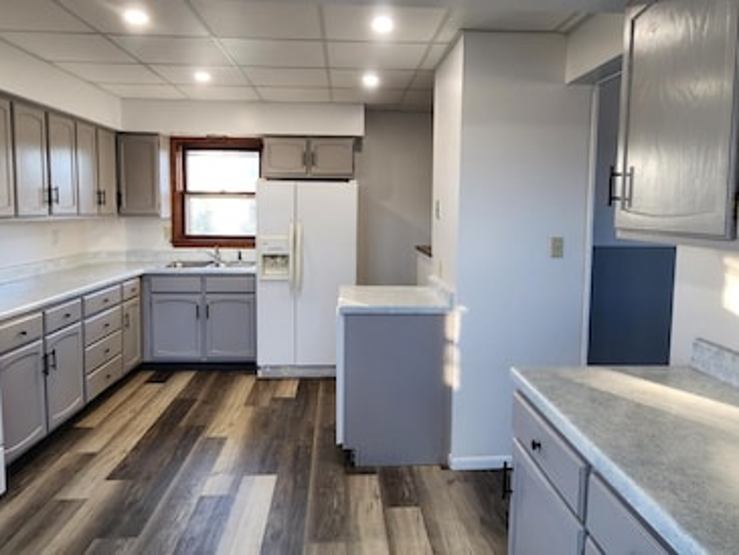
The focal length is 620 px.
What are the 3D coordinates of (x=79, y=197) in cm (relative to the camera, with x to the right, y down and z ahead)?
(-210, -58, 447)

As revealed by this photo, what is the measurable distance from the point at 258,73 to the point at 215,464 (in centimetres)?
245

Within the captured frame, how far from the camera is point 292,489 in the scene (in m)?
3.01

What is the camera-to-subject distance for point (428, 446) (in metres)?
3.30

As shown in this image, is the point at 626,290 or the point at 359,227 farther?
the point at 359,227

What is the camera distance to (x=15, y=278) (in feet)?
13.6

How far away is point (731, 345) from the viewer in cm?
187

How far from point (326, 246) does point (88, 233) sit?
2.12 metres

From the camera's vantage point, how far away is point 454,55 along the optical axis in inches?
128

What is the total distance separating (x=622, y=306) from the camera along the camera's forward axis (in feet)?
12.4

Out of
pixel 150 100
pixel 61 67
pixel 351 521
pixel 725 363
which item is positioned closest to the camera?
pixel 725 363

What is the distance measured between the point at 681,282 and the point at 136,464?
2745 millimetres

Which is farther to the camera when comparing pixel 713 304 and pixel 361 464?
pixel 361 464

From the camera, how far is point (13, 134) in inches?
142

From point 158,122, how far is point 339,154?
4.92 feet

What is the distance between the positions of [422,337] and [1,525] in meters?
2.07

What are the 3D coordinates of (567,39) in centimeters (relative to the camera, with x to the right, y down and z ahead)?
(97, -116, 302)

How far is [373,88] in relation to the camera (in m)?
4.44

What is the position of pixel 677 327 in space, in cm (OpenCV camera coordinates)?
(108, 17, 216)

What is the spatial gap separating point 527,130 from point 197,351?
10.7ft

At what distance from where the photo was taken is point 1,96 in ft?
11.5

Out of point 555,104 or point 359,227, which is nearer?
point 555,104

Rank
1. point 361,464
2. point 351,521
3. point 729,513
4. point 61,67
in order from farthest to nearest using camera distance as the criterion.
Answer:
1. point 61,67
2. point 361,464
3. point 351,521
4. point 729,513
